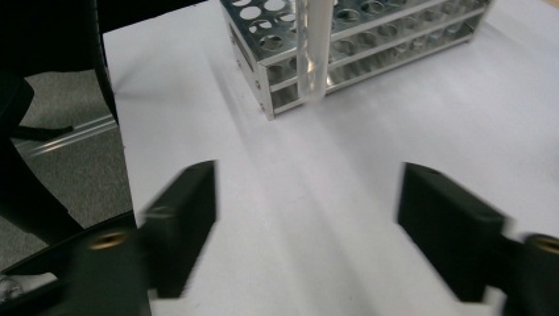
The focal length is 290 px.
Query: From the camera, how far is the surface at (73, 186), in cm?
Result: About 104.4 cm from the camera.
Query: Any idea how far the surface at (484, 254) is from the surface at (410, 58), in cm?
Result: Just about 27.7 cm.
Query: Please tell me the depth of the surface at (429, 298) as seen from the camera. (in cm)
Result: Roughly 18.9 cm from the viewpoint.
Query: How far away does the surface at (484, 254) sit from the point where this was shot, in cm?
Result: Somewhere near 6.3 cm.
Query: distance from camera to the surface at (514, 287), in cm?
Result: About 5.5 cm from the camera.
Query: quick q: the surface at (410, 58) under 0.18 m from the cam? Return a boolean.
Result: false
